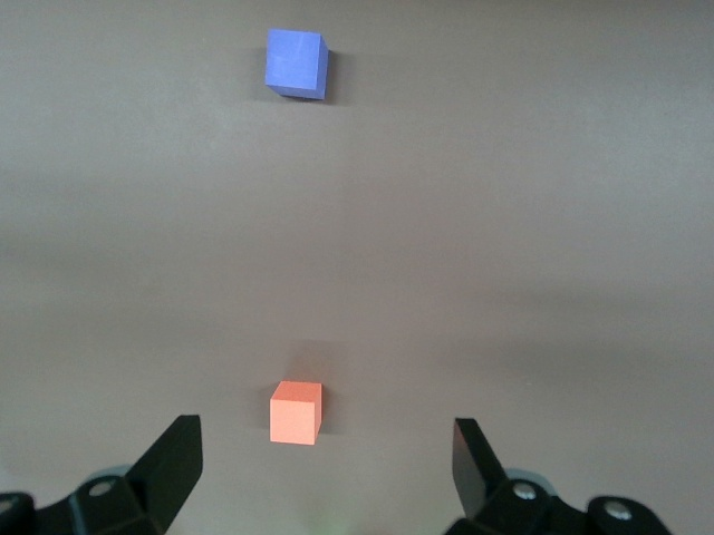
The orange block at column 296, row 401 is roughly seven centimetres across.
Comparing the orange block at column 296, row 401 and the blue block at column 296, row 64, the smaller distance from the camera belongs to the blue block.
